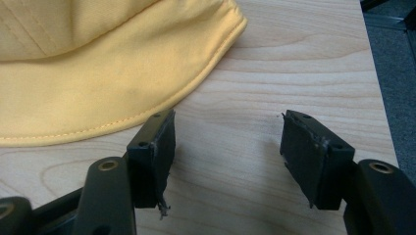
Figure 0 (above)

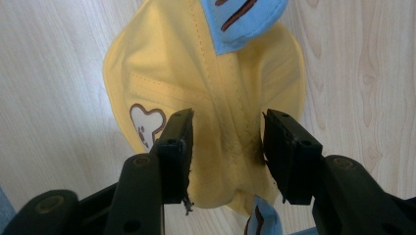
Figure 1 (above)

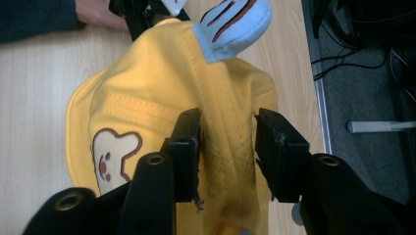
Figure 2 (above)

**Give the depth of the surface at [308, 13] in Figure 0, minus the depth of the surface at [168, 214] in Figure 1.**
-3.5 inches

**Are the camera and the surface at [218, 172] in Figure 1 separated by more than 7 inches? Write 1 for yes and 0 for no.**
0

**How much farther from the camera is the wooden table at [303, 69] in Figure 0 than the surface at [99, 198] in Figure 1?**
2.8 inches

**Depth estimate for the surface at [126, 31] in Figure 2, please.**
14.0 inches

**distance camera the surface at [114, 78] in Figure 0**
4.3 inches

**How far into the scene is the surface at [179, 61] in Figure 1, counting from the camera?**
4.8 inches

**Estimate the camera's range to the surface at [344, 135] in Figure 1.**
10.2 inches

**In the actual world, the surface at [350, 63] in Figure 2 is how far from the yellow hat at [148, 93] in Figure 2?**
64.9 inches

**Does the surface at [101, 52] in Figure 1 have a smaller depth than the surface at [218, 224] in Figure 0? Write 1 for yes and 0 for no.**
0

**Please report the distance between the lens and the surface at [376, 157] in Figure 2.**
53.6 inches

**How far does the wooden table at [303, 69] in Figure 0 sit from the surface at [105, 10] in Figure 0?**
4.6 inches

